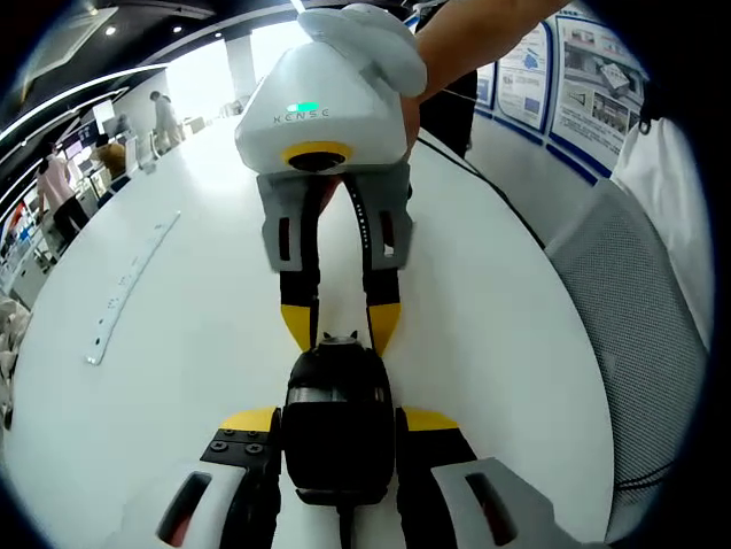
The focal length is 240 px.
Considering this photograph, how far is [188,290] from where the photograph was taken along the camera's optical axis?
217mm

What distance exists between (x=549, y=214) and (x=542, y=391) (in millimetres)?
1681

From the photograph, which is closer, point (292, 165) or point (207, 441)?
point (292, 165)

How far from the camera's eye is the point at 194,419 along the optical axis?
5.08 inches

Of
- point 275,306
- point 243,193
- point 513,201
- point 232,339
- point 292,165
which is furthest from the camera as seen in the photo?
point 513,201

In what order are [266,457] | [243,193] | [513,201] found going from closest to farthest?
1. [266,457]
2. [243,193]
3. [513,201]

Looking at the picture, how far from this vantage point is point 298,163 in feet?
0.29

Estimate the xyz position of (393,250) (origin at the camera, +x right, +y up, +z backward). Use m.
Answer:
(0.017, 0.014, -0.146)

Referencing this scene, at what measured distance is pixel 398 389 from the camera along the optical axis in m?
0.16

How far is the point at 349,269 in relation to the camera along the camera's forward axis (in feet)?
0.79

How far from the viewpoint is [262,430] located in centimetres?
7.5

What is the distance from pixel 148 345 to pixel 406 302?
26.3 cm

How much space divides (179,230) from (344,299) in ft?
0.98

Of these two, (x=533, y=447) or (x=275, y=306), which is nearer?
(x=533, y=447)

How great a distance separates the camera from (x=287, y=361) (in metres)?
0.17

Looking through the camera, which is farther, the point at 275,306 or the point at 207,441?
the point at 275,306

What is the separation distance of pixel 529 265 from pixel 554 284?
0.04m

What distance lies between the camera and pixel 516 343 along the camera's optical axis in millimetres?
185

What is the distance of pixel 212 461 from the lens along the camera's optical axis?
0.158 ft

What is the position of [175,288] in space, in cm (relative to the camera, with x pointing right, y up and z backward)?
(-21.7, -1.3, -21.7)

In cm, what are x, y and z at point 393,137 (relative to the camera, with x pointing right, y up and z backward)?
(1.1, 5.3, -8.3)

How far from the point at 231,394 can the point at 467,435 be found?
0.586ft

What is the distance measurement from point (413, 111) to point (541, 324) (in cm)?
22.4
